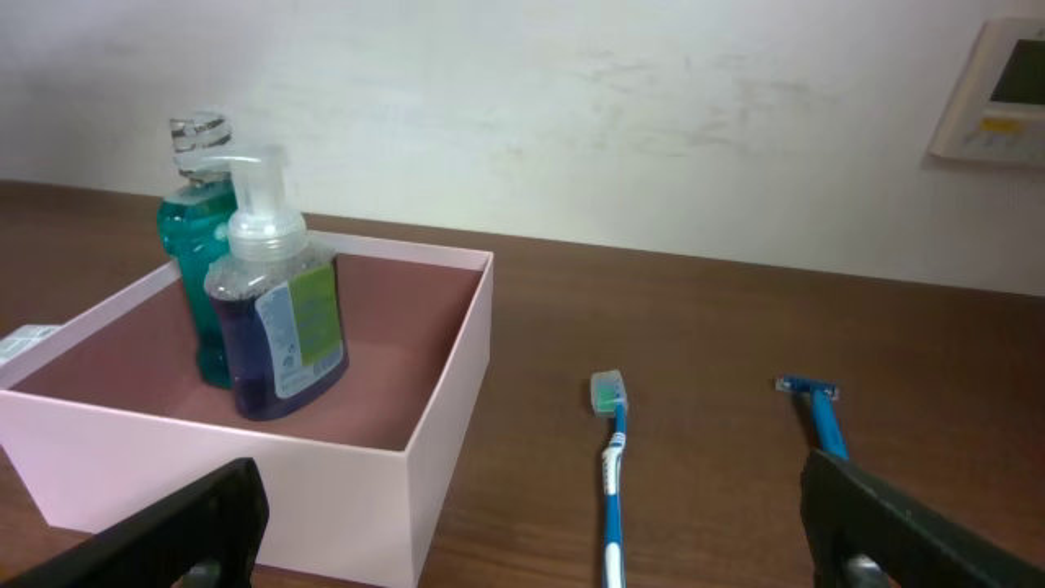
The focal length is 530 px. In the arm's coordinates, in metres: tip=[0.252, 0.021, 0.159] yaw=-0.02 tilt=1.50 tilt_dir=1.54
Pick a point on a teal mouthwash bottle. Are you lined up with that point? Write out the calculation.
Teal mouthwash bottle: at (198, 209)
Where the gripper would land if lowered vertically: below the image
Offset right in the image ~ -0.182 m
Offset up in the image ~ 0.220 m
Image right, in the arm's axes = (cos(yaw), sin(yaw)) = (cos(-0.02), sin(-0.02)) = (1.000, -0.020)
Image up, in the arm's axes = (-sin(yaw), cos(yaw)) = (0.020, 1.000)
Move = offset right * image right + offset up * image up = -0.182 * (1.000, -0.020) + 0.220 * (0.020, 1.000) = (-0.178, 0.224) m
New position = tip + move = (0.252, 0.021) + (-0.178, 0.224) = (0.074, 0.245) m
Length of the move = sqrt((-0.178)**2 + 0.224**2) = 0.286 m
Lined up (within 0.02 m)? 0.286 >= 0.02, so no
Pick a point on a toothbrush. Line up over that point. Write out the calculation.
Toothbrush: at (608, 383)
Where the gripper would land if lowered vertically: below the image
Offset right in the image ~ 0.073 m
Offset up in the image ~ 0.232 m
Image right, in the arm's axes = (cos(yaw), sin(yaw)) = (cos(-0.02), sin(-0.02)) = (1.000, -0.020)
Image up, in the arm's axes = (-sin(yaw), cos(yaw)) = (0.020, 1.000)
Move = offset right * image right + offset up * image up = 0.073 * (1.000, -0.020) + 0.232 * (0.020, 1.000) = (0.078, 0.231) m
New position = tip + move = (0.252, 0.021) + (0.078, 0.231) = (0.330, 0.252) m
Length of the move = sqrt(0.078**2 + 0.231**2) = 0.244 m
Lined up to begin with (within 0.02 m)? 0.244 >= 0.02, so no
